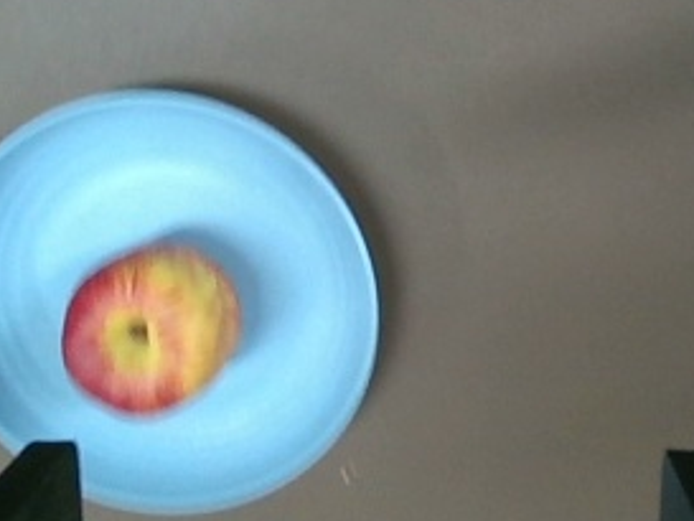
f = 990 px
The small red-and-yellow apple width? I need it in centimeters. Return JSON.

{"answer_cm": 7.3}

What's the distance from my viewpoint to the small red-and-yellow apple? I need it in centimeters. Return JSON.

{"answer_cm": 40.2}

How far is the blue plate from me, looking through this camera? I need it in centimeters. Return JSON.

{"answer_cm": 44.5}

